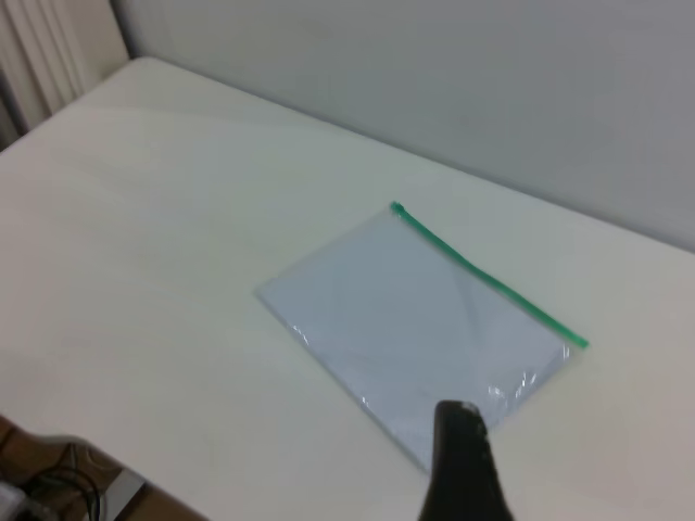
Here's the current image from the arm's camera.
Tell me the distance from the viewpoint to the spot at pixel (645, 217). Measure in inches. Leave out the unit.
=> 33.2
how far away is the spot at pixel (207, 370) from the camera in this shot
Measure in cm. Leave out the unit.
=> 74.5
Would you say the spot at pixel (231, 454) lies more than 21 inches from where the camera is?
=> yes
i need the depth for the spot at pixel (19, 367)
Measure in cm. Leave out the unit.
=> 75.9
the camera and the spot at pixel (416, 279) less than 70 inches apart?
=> yes
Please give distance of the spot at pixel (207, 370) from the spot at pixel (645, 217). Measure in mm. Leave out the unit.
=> 573
